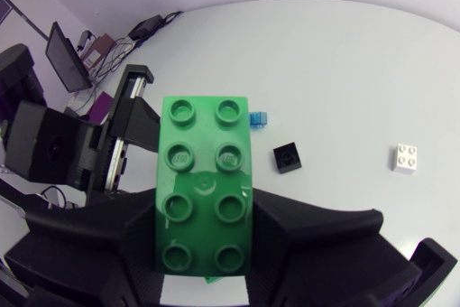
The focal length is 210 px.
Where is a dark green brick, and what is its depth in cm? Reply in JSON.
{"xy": [202, 194], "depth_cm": 7.8}
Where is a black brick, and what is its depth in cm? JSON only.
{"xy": [288, 156], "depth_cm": 25.4}
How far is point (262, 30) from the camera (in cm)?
46.4
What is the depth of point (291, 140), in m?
0.283
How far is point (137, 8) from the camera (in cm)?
108.7
